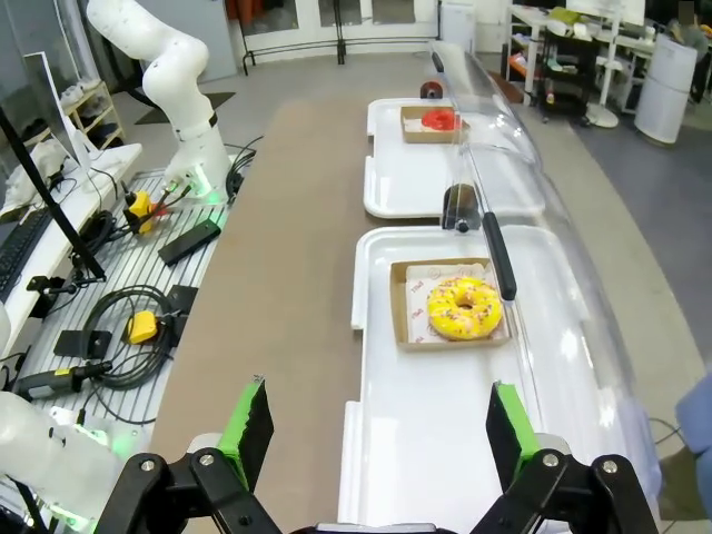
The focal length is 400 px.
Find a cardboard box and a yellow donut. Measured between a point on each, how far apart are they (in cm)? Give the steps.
Cardboard box: pixel (398, 269), depth ~ 53.7 cm
Yellow donut: pixel (463, 305), depth ~ 49.9 cm
Gap in the image plane ~ 9.1 cm
Depth gap = 53.7 - 49.9 = 3.8 cm
Total distance = sqrt(gap in the image plane**2 + depth gap**2) = sqrt(9.1**2 + 3.8**2) = 9.9 cm
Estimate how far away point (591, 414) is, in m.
0.392
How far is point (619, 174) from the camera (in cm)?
214.8
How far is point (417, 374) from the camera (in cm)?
45.4
